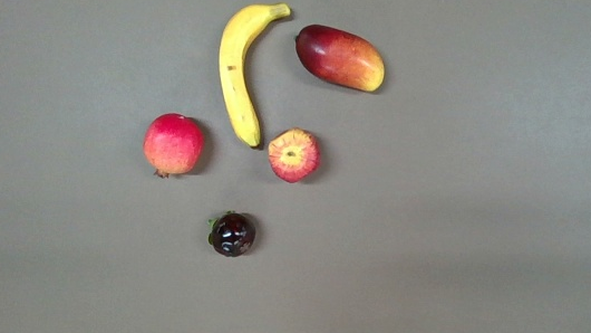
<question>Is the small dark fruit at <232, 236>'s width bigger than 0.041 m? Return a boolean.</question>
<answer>True</answer>
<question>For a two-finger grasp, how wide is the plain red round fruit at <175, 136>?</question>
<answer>0.076 m.</answer>
